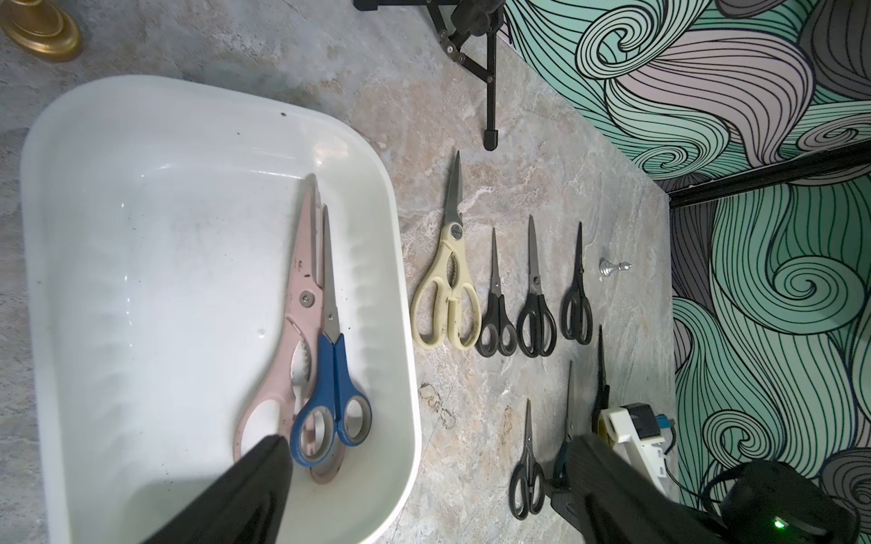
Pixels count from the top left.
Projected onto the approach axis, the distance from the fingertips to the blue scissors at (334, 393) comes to 97 millimeters.
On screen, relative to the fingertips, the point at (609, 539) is lower.
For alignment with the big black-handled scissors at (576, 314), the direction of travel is right.
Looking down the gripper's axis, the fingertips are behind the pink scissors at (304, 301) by 129 millimeters.
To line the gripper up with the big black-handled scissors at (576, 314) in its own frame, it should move 210 millimeters to the right and 157 millimeters down.
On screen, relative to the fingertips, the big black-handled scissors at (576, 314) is higher.
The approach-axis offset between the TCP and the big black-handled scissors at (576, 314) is 305 millimeters.
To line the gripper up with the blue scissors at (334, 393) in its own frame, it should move 69 millimeters to the left and 82 millimeters down.
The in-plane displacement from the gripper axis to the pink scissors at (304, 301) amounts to 92 millimeters to the left and 29 millimeters down.
